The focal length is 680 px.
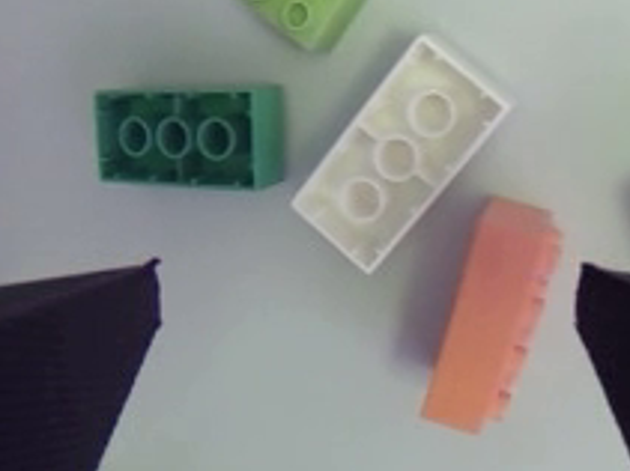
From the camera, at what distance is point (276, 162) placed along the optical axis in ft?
0.700

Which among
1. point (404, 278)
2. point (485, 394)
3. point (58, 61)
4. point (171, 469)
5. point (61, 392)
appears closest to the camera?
point (61, 392)

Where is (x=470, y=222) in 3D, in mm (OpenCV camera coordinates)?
(47, -4, 204)

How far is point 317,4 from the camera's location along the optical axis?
0.606ft

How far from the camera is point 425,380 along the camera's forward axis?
223 mm

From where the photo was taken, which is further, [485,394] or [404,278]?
[404,278]

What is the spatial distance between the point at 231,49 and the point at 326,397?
126mm

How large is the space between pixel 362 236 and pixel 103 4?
134mm

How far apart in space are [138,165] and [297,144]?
0.056m

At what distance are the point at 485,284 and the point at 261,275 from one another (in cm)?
8.9

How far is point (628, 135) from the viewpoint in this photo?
0.179 metres

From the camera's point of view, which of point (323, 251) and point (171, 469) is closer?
point (323, 251)

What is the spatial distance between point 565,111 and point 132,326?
0.449 ft

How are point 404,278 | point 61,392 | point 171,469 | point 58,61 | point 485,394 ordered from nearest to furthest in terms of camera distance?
point 61,392 → point 485,394 → point 404,278 → point 58,61 → point 171,469

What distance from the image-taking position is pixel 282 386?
0.809 ft

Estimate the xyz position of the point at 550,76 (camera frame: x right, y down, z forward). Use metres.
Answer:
(0.068, -0.045, 0.183)

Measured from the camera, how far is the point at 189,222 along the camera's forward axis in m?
0.244

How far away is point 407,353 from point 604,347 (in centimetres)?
12.4

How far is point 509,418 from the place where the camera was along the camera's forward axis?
0.708ft

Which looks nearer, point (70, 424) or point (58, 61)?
point (70, 424)

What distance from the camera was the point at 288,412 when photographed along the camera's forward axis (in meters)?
0.249

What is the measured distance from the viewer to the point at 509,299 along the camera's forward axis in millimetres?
174

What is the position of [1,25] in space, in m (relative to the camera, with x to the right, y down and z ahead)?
(-0.137, -0.084, 0.262)
